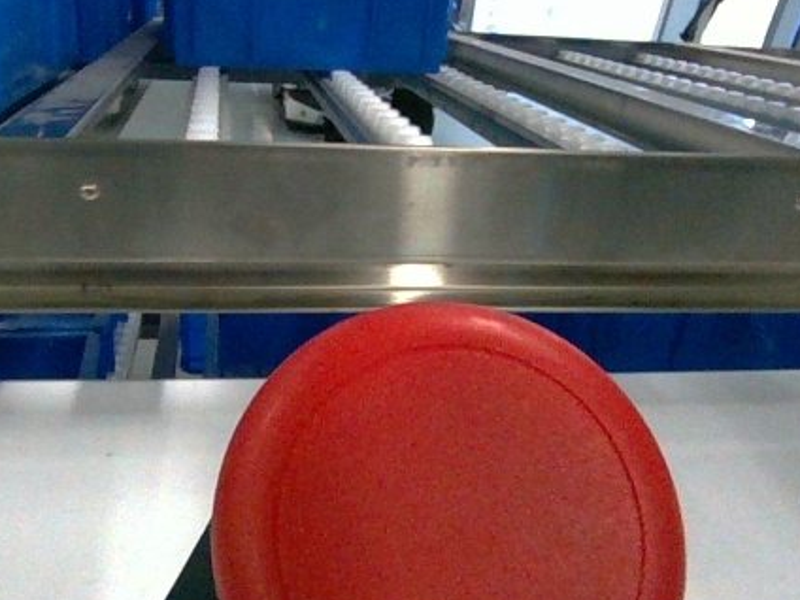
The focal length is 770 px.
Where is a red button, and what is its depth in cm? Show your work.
Pixel: (450, 529)
Opposite edges: (212, 524), (682, 524)
Apparent span = 682 - 212 = 470 px
Actual span ~ 3.9 cm
Distance = focal length * actual span / apparent span = 770 * 3.9 / 470 = 6.4 cm
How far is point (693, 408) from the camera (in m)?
0.516
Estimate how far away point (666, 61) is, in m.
1.266
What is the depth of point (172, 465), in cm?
44.3
